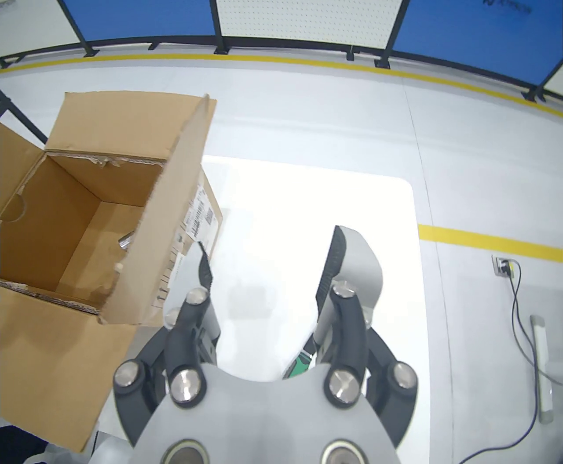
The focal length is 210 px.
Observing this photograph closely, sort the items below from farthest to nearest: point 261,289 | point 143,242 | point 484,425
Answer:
point 484,425 → point 261,289 → point 143,242

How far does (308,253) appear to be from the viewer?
425 mm

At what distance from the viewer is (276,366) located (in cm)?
35.1

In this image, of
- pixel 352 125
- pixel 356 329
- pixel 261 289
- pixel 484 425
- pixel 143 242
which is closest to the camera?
pixel 356 329

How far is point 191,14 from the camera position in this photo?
5.572ft

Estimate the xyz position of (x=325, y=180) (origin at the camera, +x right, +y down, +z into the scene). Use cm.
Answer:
(11.6, -11.8, 49.3)

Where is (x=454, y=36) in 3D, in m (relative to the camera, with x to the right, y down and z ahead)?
(1.467, -1.613, 1.498)

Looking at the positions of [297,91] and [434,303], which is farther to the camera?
[297,91]

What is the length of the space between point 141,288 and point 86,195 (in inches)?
15.17

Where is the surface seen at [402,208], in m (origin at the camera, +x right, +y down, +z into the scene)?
(0.284, -0.053, 0.465)

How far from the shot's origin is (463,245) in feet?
3.52

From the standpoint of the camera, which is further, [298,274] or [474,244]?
[474,244]

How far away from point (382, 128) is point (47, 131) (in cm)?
241.5

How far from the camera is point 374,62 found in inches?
71.85

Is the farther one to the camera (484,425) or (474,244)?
(474,244)

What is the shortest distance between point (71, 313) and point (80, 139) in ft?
0.95

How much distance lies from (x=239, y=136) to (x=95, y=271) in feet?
4.17

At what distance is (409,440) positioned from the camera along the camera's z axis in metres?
0.30

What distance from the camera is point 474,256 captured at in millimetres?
1048

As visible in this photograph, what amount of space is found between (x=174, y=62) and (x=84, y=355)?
249.2 centimetres

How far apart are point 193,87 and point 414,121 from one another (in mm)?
1753

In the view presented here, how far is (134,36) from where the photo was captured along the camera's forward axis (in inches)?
73.64

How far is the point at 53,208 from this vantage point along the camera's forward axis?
1.209 ft
